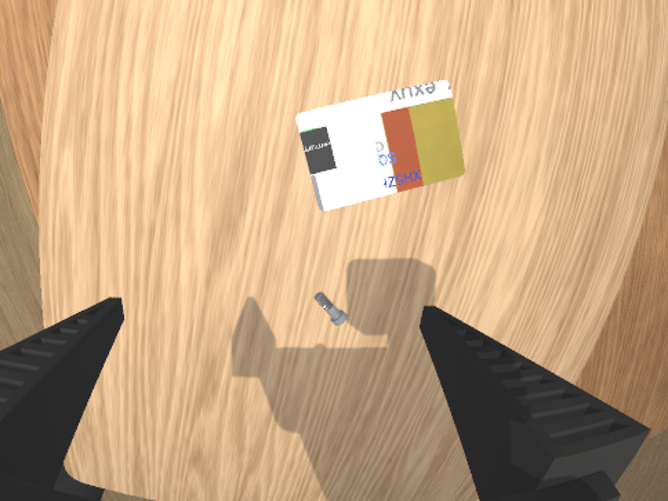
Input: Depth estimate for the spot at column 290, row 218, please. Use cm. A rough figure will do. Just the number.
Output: 23
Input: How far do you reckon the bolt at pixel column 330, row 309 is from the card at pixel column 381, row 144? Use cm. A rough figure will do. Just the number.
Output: 10
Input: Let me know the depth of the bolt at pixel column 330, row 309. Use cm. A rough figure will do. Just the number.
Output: 24
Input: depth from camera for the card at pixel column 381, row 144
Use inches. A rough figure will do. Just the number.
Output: 9
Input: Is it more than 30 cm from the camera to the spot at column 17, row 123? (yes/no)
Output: No.
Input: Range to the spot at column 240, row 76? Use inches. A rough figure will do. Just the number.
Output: 8
